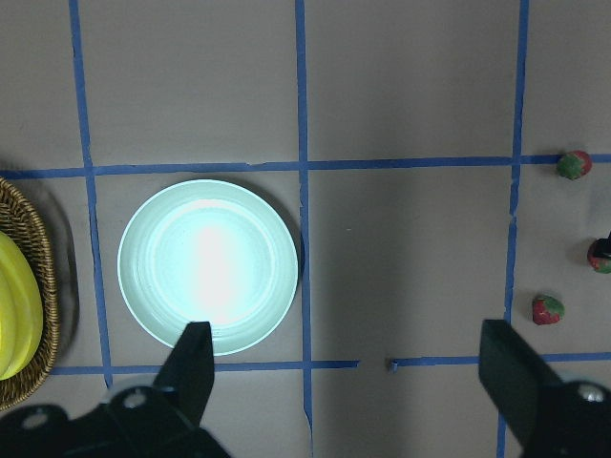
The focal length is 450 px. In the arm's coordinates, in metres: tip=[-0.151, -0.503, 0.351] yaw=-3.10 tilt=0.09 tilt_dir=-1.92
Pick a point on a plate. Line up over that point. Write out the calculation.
Plate: pixel (206, 250)
Going straight down, the gripper lands at: (320, 224)
Offset right in the picture ~ -0.128 m
Offset up in the picture ~ -0.027 m
Picture right, in the arm's axes = (cos(yaw), sin(yaw)) = (cos(-3.10), sin(-3.10)) = (-0.999, -0.042)
Picture up, in the arm's axes = (-sin(yaw), cos(yaw)) = (0.042, -0.999)
Move = offset right * picture right + offset up * picture up = -0.128 * (-0.999, -0.042) + (-0.027) * (0.042, -0.999) = (0.127, 0.032) m
Target = tip + move = (-0.151, -0.503) + (0.127, 0.032) = (-0.024, -0.471) m
Length of the move = sqrt(0.127**2 + 0.032**2) = 0.131 m
Lined up to begin with (within 0.02 m)? 0.131 >= 0.02, so no
